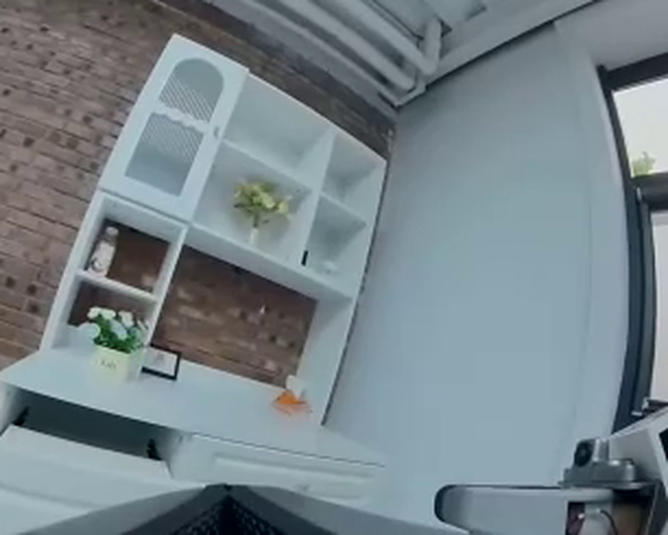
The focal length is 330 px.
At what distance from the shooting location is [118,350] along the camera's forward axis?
681 millimetres

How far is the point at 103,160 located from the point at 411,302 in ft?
4.84

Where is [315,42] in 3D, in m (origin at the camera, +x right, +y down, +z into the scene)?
(-0.033, -1.177, 1.637)

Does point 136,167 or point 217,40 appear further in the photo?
point 217,40

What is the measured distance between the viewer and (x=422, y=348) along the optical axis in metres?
1.47

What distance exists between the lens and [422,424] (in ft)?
4.26

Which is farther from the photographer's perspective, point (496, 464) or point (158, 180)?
point (496, 464)

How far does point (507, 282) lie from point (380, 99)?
140.4cm

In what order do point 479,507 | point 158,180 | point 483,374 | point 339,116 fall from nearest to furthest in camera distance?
1. point 479,507
2. point 158,180
3. point 483,374
4. point 339,116

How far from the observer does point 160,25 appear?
1271 mm

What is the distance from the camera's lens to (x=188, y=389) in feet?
3.12

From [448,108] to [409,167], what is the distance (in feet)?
1.36

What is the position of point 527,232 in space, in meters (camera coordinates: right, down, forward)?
(0.781, -0.155, 1.348)

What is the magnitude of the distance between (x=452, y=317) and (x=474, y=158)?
0.80 m

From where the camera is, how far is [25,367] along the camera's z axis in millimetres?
442

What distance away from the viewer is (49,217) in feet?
2.98

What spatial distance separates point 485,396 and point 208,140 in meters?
1.32

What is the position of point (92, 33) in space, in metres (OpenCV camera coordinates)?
(-0.938, -1.091, 1.064)

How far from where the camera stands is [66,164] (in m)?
0.97

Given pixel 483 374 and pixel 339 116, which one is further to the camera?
pixel 339 116

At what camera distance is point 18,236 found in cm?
82.7

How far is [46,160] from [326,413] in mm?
1741

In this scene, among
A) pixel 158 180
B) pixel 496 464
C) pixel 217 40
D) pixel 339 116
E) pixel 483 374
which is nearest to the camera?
pixel 158 180
